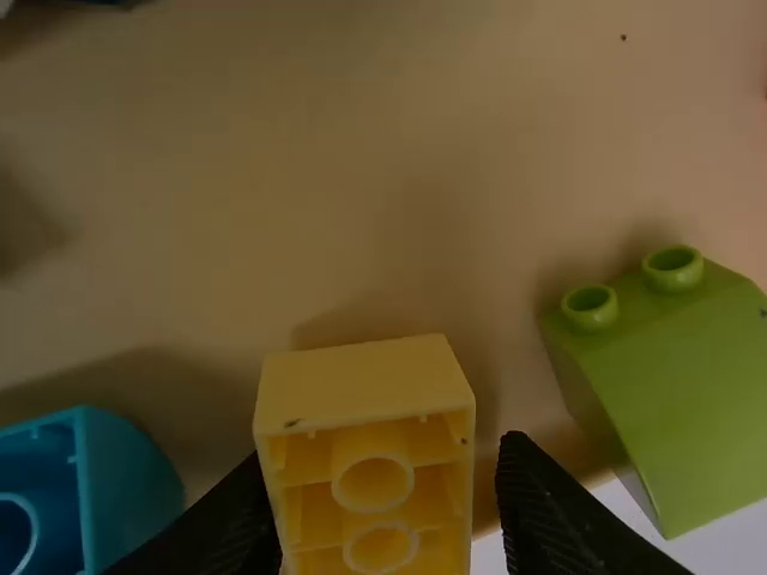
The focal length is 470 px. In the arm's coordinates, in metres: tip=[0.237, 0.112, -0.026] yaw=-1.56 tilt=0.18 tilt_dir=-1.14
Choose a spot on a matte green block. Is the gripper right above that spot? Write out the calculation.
Matte green block: at (706, 382)
Spot straight below the gripper: (396, 461)
Gap right in the picture ≈ 0.044 m
Gap up in the picture ≈ 0.028 m
Picture right, in the arm's axes = (cos(yaw), sin(yaw)) = (cos(-1.56), sin(-1.56)) = (0.011, -1.000)
Picture up, in the arm's axes = (-sin(yaw), cos(yaw)) = (1.000, 0.011)
Move = gap right × picture right + gap up × picture up = 0.044 × (0.011, -1.000) + 0.028 × (1.000, 0.011) = (0.028, -0.044) m
Goal = tip + move = (0.237, 0.112) + (0.028, -0.044) = (0.265, 0.068) m
Length of the move = √(0.028² + (-0.044)²) = 0.052 m
Lined up (within 0.02 m)? 0.052 ≥ 0.02, so no
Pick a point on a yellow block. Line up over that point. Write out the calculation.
Yellow block: at (366, 382)
Spot straight below the gripper: (396, 461)
Gap right in the picture ≈ -0.007 m
Gap up in the picture ≈ 0.027 m
Picture right, in the arm's axes = (cos(yaw), sin(yaw)) = (cos(-1.56), sin(-1.56)) = (0.011, -1.000)
Picture up, in the arm's axes = (-sin(yaw), cos(yaw)) = (1.000, 0.011)
Move = gap right × picture right + gap up × picture up = -0.007 × (0.011, -1.000) + 0.027 × (1.000, 0.011) = (0.027, 0.007) m
Goal = tip + move = (0.237, 0.112) + (0.027, 0.007) = (0.264, 0.119) m
Length of the move = √(0.027² + 0.007²) = 0.028 m
Lined up to begin with (within 0.02 m)? 0.028 ≥ 0.02, so no
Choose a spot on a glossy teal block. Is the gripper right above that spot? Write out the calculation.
Glossy teal block: at (133, 490)
Spot straight below the gripper: (396, 461)
Gap right in the picture ≈ -0.044 m
Gap up in the picture ≈ 0.011 m, ignoring height (the point only appears below the landing spot because of the viewpoint)
Picture right, in the arm's axes = (cos(yaw), sin(yaw)) = (cos(-1.56), sin(-1.56)) = (0.011, -1.000)
Picture up, in the arm's axes = (-sin(yaw), cos(yaw)) = (1.000, 0.011)
Move = gap right × picture right + gap up × picture up = -0.044 × (0.011, -1.000) + 0.011 × (1.000, 0.011) = (0.011, 0.044) m
Goal = tip + move = (0.237, 0.112) + (0.011, 0.044) = (0.248, 0.156) m
Length of the move = √(0.011² + 0.044²) = 0.045 m
Lined up (within 0.02 m)? 0.045 ≥ 0.02, so no
